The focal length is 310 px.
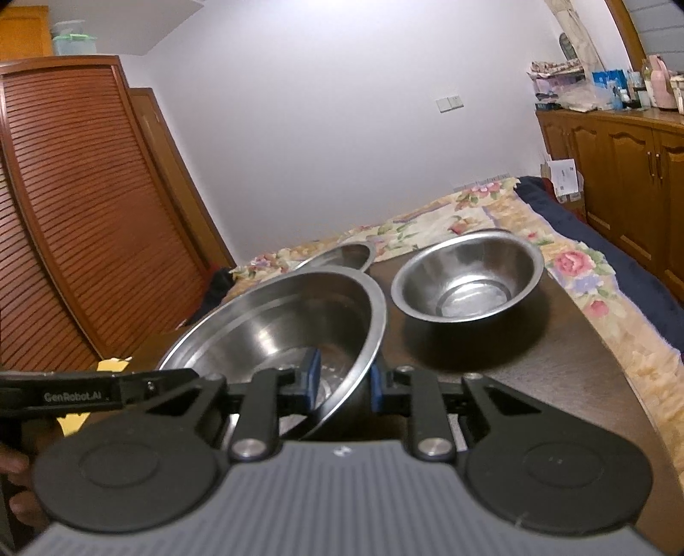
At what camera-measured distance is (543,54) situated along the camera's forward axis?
4.612 feet

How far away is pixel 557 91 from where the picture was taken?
1.300 metres

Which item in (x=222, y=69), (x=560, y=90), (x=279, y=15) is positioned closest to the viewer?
(x=560, y=90)

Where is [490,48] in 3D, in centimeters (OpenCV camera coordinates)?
(97.7, -151.8, 150.1)

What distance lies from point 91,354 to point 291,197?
1.734 m

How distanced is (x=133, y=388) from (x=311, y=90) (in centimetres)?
215.4

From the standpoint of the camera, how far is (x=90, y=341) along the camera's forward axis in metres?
0.779

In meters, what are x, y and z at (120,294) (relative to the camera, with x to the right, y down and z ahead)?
(-0.813, 0.059, 0.952)

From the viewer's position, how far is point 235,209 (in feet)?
7.677

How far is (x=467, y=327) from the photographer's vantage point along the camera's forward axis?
0.794 ft

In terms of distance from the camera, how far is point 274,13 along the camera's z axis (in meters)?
1.593

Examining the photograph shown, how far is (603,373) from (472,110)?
2.089 metres

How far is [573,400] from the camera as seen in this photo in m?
0.139

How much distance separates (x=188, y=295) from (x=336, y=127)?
1.425 metres

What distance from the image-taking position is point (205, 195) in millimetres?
2322

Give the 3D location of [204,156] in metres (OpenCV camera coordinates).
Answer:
(-1.070, -0.946, 2.170)

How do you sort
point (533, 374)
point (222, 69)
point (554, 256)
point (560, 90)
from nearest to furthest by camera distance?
point (533, 374), point (554, 256), point (560, 90), point (222, 69)

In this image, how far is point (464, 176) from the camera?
1950 mm

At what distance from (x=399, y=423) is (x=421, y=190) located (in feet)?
6.777

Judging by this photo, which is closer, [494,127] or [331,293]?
[331,293]

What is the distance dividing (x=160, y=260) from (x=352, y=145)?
141.8 centimetres

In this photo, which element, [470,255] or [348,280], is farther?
[470,255]

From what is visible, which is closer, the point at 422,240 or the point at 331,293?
the point at 331,293
